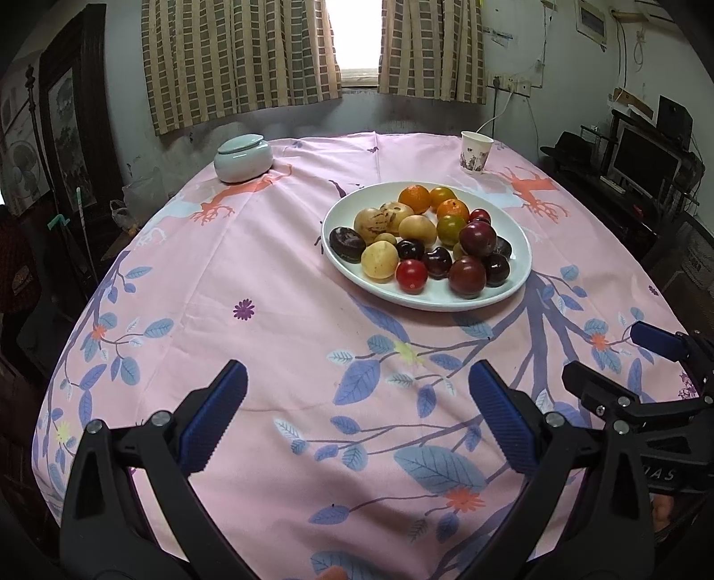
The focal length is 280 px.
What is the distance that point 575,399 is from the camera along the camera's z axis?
174mm

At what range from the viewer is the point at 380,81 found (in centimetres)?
87.0

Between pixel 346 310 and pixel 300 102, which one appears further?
pixel 300 102

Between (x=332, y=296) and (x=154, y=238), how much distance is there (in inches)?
13.91

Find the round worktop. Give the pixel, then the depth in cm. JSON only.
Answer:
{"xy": [277, 277], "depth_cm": 30.8}

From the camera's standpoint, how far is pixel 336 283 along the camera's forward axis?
290mm

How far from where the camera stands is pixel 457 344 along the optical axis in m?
0.234

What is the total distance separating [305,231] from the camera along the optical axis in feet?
1.205

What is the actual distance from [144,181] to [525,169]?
129.4 centimetres

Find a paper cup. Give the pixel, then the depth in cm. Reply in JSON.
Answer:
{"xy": [476, 151], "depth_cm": 47.8}

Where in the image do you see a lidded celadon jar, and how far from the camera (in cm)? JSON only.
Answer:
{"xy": [243, 159], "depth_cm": 50.1}

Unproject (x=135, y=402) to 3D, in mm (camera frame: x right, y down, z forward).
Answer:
(-211, 114, 179)

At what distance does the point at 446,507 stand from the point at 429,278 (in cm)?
22.2

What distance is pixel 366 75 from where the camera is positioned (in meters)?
0.950

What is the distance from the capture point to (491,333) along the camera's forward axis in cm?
24.1

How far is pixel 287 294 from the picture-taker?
28.7 centimetres

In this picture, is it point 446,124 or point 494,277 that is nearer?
point 494,277

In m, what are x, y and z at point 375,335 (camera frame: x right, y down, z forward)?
(0.016, 0.046, 0.240)

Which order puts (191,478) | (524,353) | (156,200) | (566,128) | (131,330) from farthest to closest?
(566,128)
(156,200)
(131,330)
(524,353)
(191,478)

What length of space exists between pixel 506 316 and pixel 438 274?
8.5 centimetres
